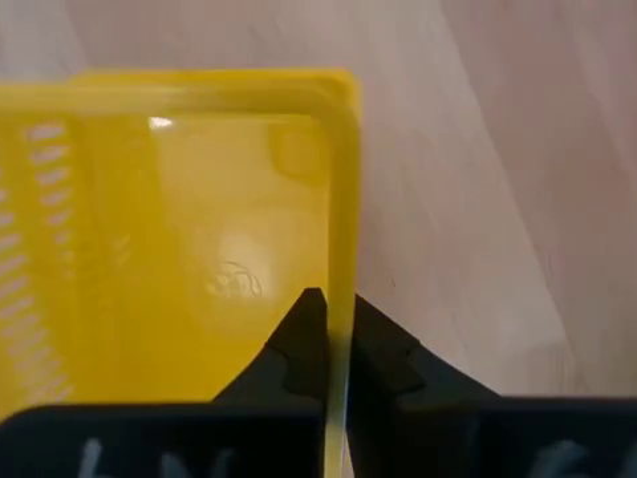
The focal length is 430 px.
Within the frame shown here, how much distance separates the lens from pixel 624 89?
21.4 centimetres

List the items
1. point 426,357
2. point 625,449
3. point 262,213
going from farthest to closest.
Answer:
point 262,213, point 426,357, point 625,449

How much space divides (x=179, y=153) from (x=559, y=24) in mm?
194

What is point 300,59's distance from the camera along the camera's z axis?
9.15 inches

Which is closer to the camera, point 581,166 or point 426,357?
point 426,357

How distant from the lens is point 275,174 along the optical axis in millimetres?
202

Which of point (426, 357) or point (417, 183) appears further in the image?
point (417, 183)

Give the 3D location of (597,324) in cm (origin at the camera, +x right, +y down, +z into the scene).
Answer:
(13.5, 4.1, 21.6)

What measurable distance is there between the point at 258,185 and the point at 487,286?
0.12 meters

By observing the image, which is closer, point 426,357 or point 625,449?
point 625,449

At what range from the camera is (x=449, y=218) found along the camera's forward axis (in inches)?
8.82

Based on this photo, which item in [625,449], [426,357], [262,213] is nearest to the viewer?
[625,449]

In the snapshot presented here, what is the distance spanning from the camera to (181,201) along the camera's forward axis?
0.655ft

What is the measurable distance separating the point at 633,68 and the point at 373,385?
227 millimetres

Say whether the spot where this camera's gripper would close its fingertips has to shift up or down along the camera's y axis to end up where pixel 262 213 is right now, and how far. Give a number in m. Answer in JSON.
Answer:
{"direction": "up", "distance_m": 0.031}

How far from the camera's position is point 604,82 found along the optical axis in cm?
21.4

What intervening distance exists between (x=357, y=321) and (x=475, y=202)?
0.16 meters

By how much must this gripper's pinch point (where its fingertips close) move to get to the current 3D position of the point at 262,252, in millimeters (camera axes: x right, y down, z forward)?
(-30, -12, 95)

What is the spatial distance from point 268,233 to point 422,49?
124 mm

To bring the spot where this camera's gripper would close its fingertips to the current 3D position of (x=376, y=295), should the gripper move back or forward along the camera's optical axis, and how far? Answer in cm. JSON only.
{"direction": "forward", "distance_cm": 11.9}

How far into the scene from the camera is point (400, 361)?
6.9 centimetres

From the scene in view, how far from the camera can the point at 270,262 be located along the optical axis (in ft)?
0.67

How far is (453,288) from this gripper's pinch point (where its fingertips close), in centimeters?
13.2

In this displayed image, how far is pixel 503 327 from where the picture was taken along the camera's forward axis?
0.22 m

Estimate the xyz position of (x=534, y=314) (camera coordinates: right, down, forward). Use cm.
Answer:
(10.6, 3.7, 22.0)

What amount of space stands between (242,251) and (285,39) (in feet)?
0.39

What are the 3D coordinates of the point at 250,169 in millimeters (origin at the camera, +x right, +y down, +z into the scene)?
(-32, -33, 201)
